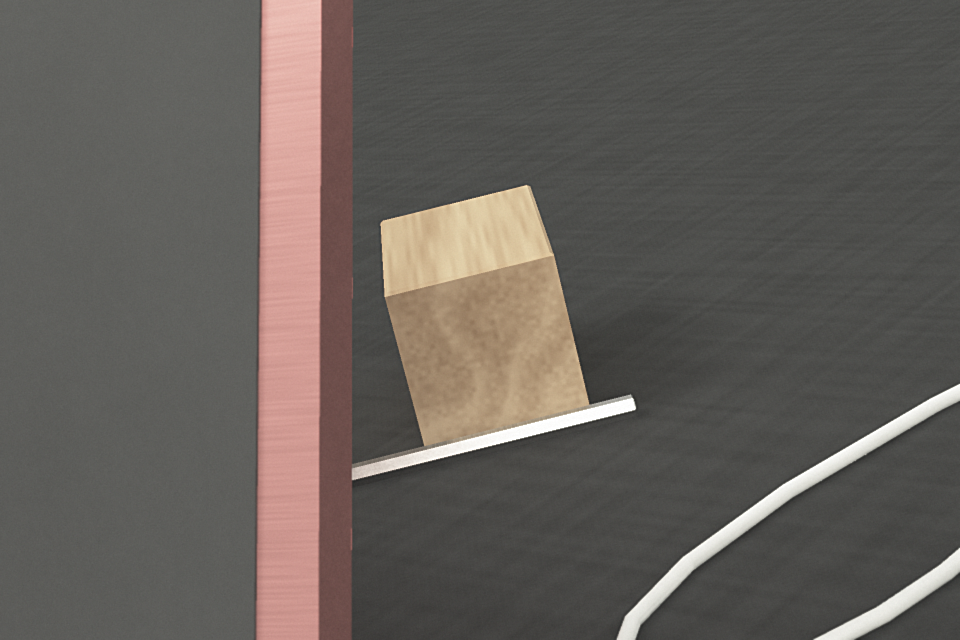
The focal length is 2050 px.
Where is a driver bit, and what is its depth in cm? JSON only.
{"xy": [493, 440], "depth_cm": 47.1}
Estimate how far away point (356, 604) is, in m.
0.41
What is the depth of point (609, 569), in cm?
40.2
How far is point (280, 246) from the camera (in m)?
0.26
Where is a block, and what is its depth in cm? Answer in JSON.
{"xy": [479, 315], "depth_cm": 46.8}
